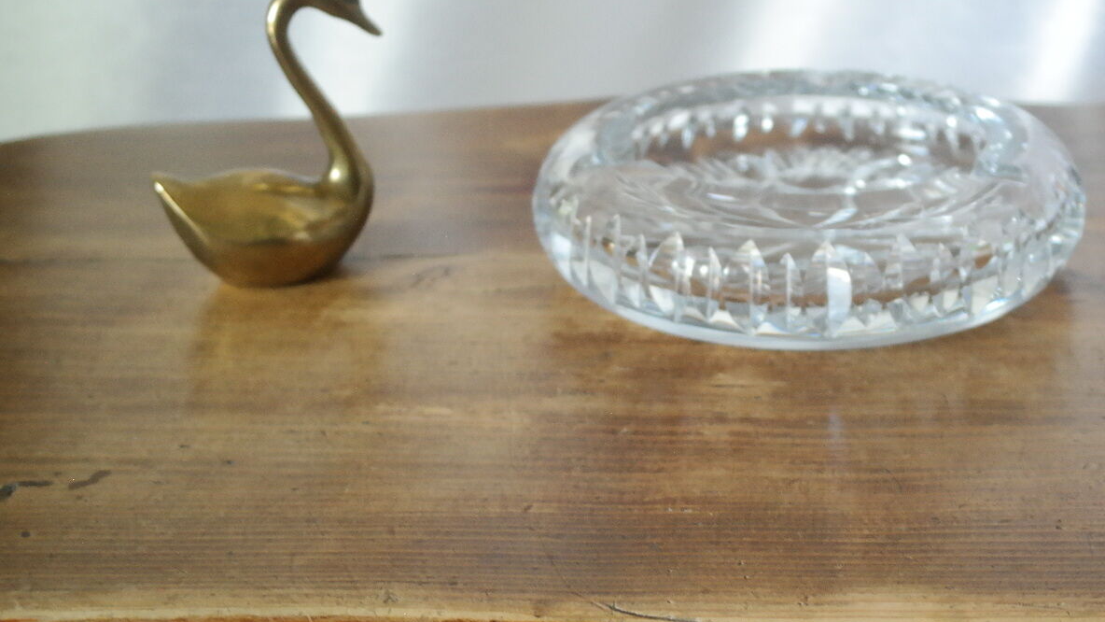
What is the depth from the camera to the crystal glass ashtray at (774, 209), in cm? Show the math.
Opposite edges: (531, 209), (1085, 209)
Actual span across the view ≈ 19.5 cm
Apparent span = 1085 - 531 = 554 px
Focal length ≈ 2060 px
Depth = focal length * actual span / apparent span = 2060 * 19.5 / 554 = 72.5 cm
